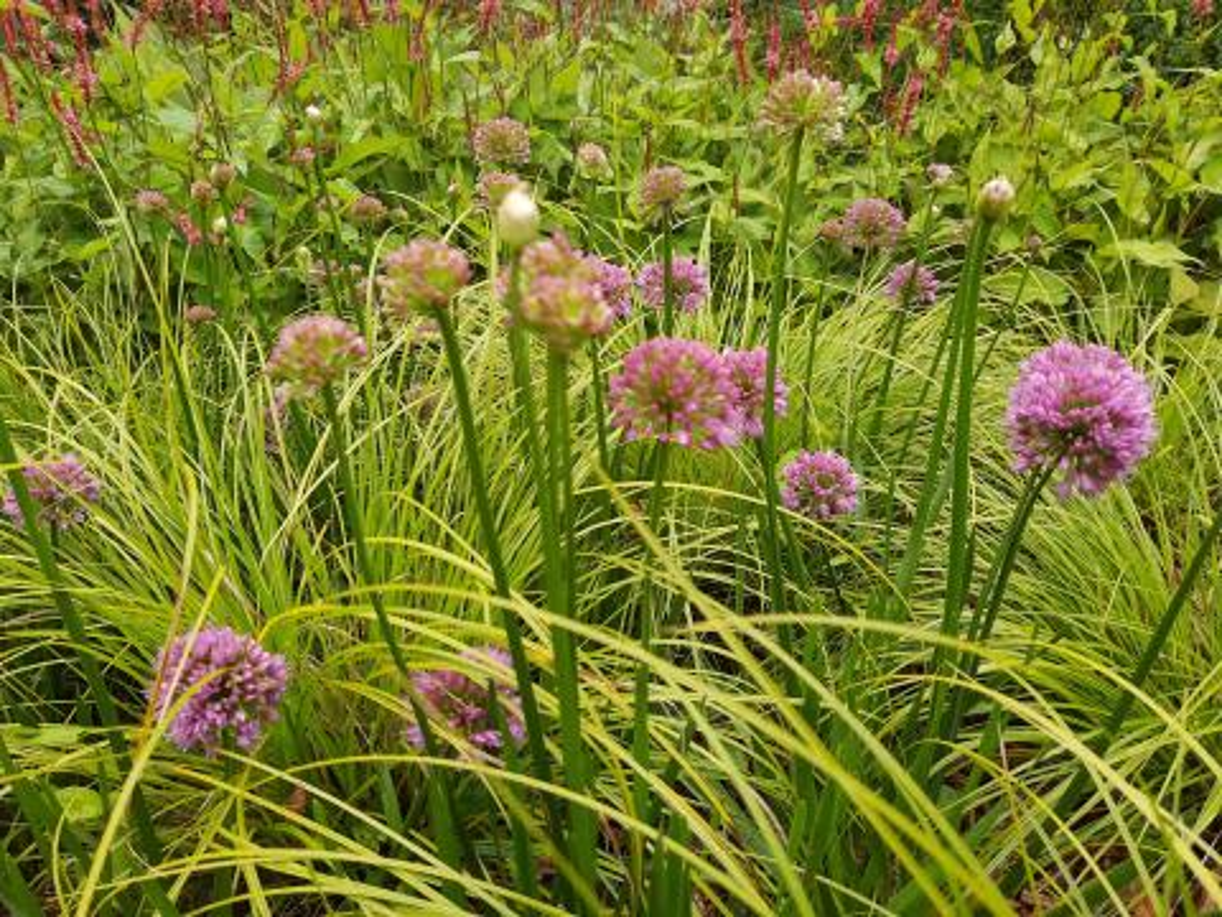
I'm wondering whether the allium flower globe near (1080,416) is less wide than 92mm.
Yes
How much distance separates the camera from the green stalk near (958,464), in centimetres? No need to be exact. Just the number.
62
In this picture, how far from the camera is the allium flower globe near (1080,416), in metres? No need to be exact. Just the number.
0.61
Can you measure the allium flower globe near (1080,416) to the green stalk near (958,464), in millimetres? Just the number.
46
